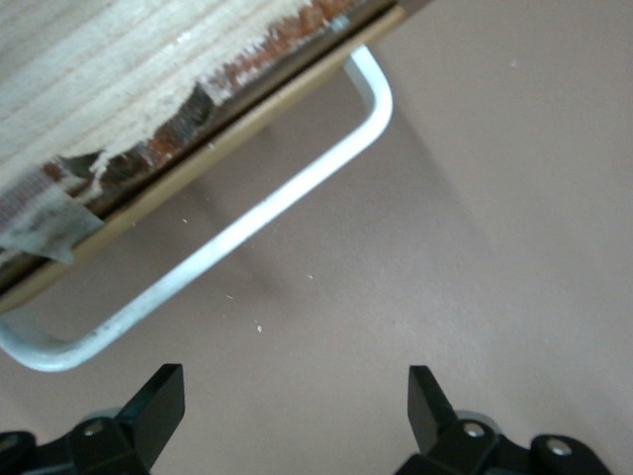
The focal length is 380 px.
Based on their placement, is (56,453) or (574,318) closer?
(56,453)

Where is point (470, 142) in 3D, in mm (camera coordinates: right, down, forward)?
(125, -83, 317)

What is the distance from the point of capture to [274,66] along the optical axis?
10.8cm

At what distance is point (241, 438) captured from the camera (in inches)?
11.72

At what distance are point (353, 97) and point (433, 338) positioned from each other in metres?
0.207

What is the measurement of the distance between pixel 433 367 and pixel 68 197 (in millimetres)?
295

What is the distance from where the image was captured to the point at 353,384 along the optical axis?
309mm

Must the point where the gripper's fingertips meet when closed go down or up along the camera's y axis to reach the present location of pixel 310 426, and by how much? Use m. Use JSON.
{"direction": "down", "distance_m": 0.085}

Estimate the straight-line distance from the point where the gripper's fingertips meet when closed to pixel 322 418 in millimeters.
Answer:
163

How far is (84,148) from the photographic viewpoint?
105 millimetres

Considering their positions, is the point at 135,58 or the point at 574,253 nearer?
the point at 135,58

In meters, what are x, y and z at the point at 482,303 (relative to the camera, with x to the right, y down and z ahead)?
(0.138, 0.052, 0.324)

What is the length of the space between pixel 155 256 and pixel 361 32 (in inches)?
8.56

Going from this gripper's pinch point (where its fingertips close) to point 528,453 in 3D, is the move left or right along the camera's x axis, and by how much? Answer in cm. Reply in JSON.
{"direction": "right", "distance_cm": 6.6}

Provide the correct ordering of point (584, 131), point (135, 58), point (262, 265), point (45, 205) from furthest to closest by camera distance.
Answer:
1. point (584, 131)
2. point (262, 265)
3. point (135, 58)
4. point (45, 205)

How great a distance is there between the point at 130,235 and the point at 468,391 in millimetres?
300

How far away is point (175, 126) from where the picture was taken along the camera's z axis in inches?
4.44

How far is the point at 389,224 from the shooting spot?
0.309 metres

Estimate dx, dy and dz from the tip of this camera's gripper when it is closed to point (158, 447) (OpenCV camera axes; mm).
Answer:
(-44, 7, -36)

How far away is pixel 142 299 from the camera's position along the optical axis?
5.35 inches

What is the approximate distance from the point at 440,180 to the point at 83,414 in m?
0.328

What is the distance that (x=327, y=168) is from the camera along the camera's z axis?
5.70 inches

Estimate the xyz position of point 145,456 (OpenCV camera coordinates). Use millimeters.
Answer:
(-54, 67, 118)

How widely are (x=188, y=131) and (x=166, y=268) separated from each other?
0.193m

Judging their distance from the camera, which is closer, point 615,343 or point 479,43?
point 479,43

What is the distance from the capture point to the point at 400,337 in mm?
314

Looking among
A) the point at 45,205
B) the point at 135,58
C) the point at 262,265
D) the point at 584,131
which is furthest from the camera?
the point at 584,131
